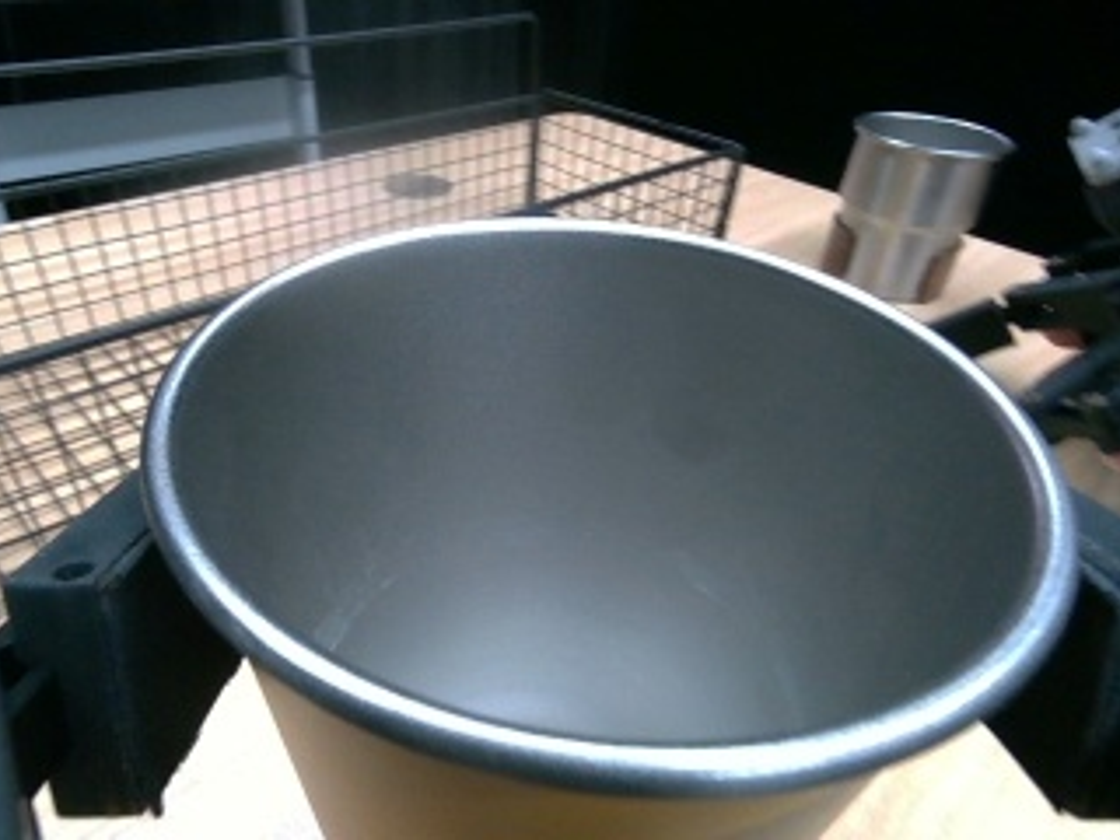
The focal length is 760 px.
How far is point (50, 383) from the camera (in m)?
0.320
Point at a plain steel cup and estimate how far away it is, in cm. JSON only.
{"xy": [614, 526], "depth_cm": 12.1}
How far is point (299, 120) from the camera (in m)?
1.907
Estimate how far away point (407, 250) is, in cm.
9.0
